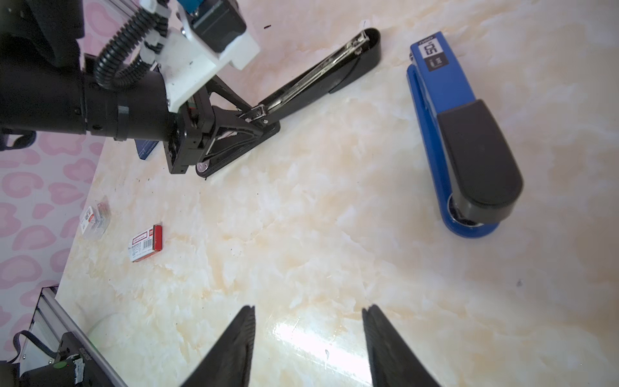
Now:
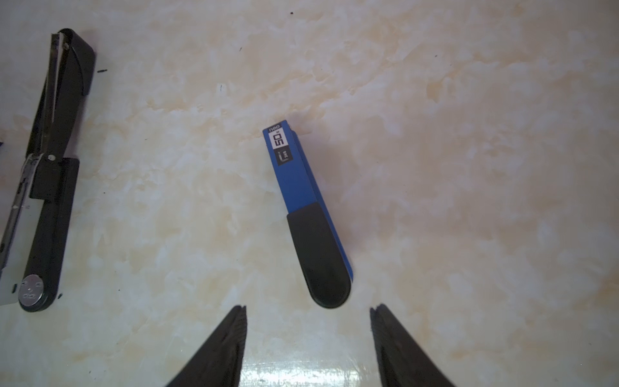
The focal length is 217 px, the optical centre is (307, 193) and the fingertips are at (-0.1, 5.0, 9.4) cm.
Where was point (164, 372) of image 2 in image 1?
[280, 264]
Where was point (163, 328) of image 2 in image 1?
[285, 229]
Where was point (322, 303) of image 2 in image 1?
[481, 201]
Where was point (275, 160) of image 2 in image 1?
[426, 68]
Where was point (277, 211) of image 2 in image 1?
[408, 138]
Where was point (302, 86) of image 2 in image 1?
[460, 6]
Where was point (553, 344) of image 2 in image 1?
out of view
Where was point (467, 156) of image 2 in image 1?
out of view
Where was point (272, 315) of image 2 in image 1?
[388, 240]
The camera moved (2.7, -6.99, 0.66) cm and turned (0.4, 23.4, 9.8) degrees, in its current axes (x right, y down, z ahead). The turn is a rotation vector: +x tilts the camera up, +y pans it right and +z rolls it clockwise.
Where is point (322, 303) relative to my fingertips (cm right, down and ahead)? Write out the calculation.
Same point in image 1: (481, 201)
Lens distortion: small
Corrected for the turn = (481, 201) rotated by (-0.4, -23.4, -9.8) degrees = (366, 183)
Parallax in y = 183 − 303 = -120 px
Pixels from centre = 183 − 193 = -10 px
Depth = (focal length × move down − pixels from centre × move ahead) ÷ parallax = (217 × (-6.99) − (-10) × 0.66) ÷ (-120) = (-1516.83 − (-6.6)) ÷ (-120) = -1510.23 ÷ (-120) = 12.6 cm
Right of the camera ≈ 0.9 cm
Down from the camera ≈ 6.0 cm
From the fingertips = (right, down, depth) − fingertips = (0.9, 6.0, 12.6) − (-0.1, 5.0, 9.4) = (1.0, 1.0, 3.2) cm
If I closed now, would that point be between the fingertips? no
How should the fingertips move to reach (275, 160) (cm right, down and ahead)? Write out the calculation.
Same point in image 1: (426, 68)
Lens distortion: small
Corrected for the turn = (426, 68) rotated by (-0.4, -23.4, -9.8) degrees = (308, 73)
Parallax in y = 73 − 160 = -87 px
Pixels from centre = 73 − 193 = -120 px
Depth = (focal length × move down − pixels from centre × move ahead) ÷ parallax = (217 × (-6.99) − (-120) × 0.66) ÷ (-87) = (-1516.83 − (-79.2)) ÷ (-87) = -1437.63 ÷ (-87) = 16.5 cm
Right of the camera = (x − centre x) × depth ÷ focal length = (275 − 307) × 16.5 ÷ 217 = -2.4 cm
Down from the camera = (y − centre y) × depth ÷ focal length = (160 − 193) × 16.5 ÷ 217 = -2.5 cm
From the fingertips = (right, down, depth) − fingertips = (-2.4, -2.5, 16.5) − (-0.1, 5.0, 9.4) = (-2.3, -7.5, 7.1) cm
If I closed now, would that point be between the fingertips? no
